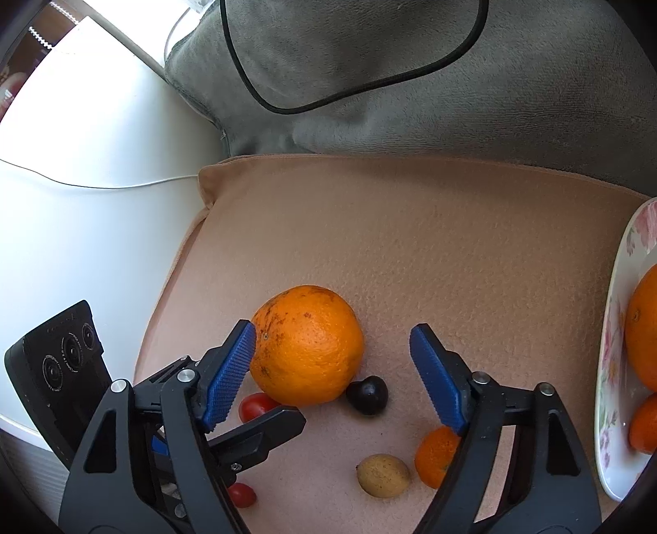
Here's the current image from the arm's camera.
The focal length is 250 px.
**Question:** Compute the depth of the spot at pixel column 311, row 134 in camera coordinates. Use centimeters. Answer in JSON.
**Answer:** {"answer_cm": 21.8}

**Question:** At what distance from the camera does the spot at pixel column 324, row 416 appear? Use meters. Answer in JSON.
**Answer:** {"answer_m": 0.138}

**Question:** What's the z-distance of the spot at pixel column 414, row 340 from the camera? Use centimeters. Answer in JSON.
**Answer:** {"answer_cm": 10.2}

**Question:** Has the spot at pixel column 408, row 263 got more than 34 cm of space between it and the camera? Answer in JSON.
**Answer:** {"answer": false}

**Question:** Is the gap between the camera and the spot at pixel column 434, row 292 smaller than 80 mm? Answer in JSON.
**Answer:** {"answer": false}

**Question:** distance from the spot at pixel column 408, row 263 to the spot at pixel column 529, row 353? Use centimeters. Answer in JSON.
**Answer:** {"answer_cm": 9.3}

